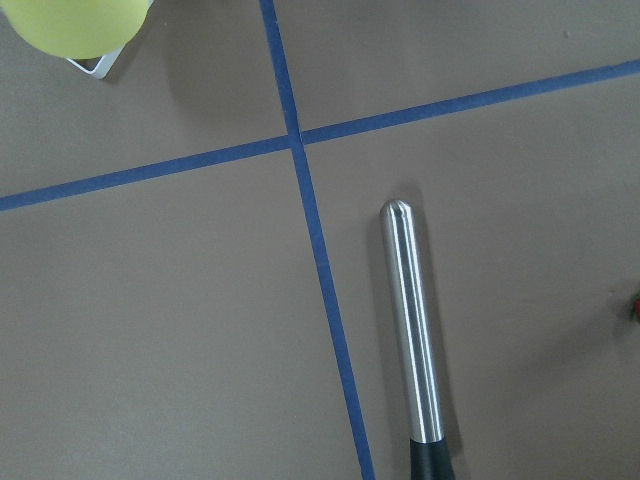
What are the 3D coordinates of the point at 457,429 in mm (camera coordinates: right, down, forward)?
(104, 142, 354)

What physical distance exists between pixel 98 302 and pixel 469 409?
291mm

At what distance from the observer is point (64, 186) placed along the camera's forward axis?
34.1 cm

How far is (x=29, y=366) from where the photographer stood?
351 mm

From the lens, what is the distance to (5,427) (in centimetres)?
35.5

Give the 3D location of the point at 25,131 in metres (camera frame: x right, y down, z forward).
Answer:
(-0.215, -0.081, 0.338)

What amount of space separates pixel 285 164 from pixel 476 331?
0.189m

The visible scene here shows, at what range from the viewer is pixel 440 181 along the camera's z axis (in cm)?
34.0

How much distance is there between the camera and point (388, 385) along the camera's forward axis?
352 millimetres

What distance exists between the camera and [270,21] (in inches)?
13.07

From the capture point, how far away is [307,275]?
0.346m

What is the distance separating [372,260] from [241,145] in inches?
5.03

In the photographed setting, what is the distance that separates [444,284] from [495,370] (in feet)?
0.251

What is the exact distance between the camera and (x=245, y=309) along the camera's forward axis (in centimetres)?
34.8

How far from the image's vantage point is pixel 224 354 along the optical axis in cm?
35.0

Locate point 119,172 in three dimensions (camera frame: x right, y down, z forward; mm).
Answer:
(-147, -51, 340)

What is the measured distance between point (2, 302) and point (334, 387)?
0.845ft

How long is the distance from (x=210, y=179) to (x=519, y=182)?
226mm

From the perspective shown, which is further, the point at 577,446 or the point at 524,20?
the point at 577,446
